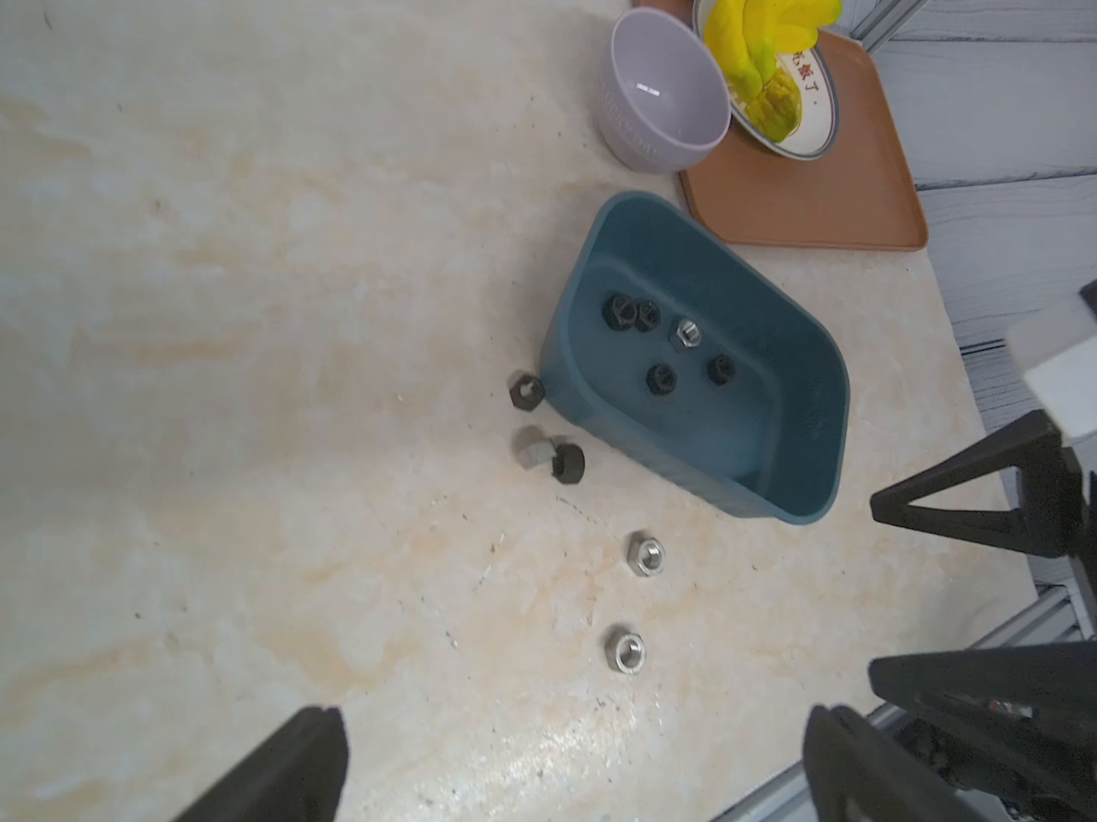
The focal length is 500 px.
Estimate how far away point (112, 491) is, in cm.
24.1
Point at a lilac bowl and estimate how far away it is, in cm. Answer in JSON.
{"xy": [665, 104], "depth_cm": 43.2}
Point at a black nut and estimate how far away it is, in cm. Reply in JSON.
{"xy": [620, 312], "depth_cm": 39.0}
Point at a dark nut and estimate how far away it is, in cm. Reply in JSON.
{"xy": [719, 368], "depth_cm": 42.7}
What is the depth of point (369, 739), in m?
0.26
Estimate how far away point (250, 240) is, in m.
0.29
